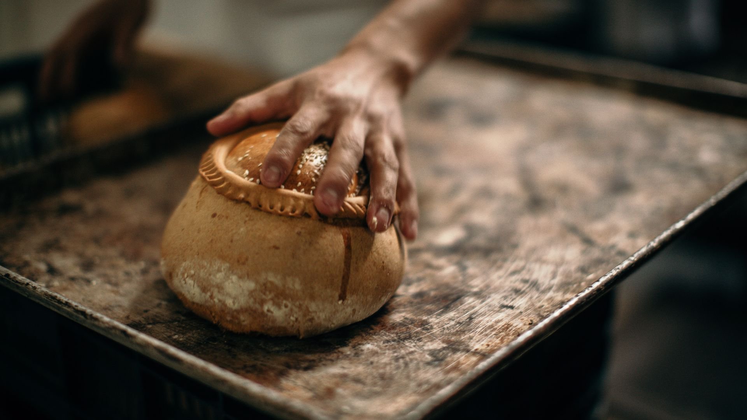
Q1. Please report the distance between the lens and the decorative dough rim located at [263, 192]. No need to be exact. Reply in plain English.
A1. The camera is 67 cm from the decorative dough rim located at [263, 192].

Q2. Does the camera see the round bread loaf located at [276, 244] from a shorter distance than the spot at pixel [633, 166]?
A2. yes

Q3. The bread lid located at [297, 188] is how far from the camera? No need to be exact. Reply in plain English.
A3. The camera is 68 cm from the bread lid located at [297, 188].

